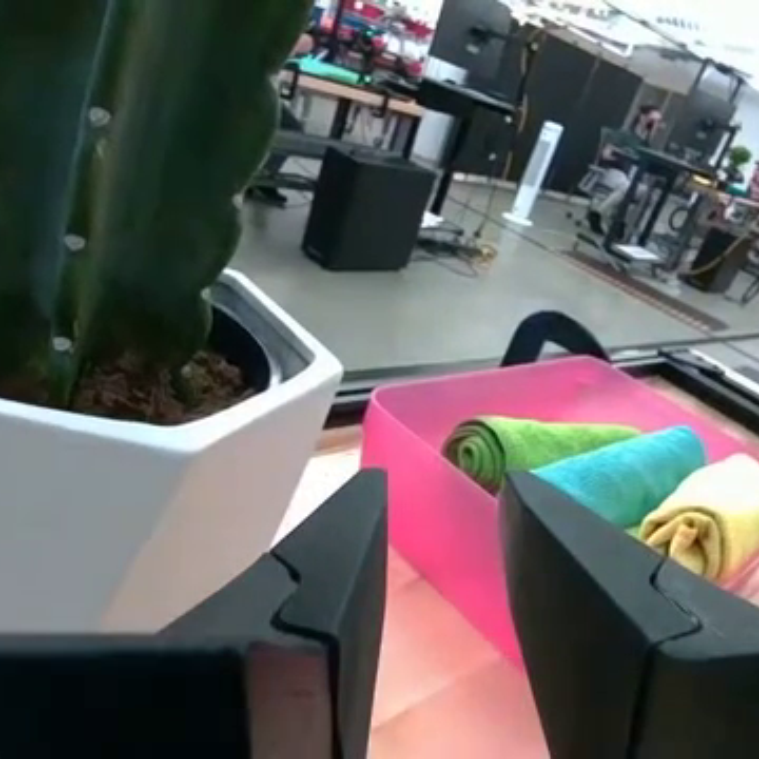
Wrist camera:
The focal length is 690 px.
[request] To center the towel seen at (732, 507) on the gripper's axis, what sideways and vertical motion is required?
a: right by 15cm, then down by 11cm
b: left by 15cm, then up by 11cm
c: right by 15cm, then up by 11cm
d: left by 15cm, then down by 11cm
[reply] a
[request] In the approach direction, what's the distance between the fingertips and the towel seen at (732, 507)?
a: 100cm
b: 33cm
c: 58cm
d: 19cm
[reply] d
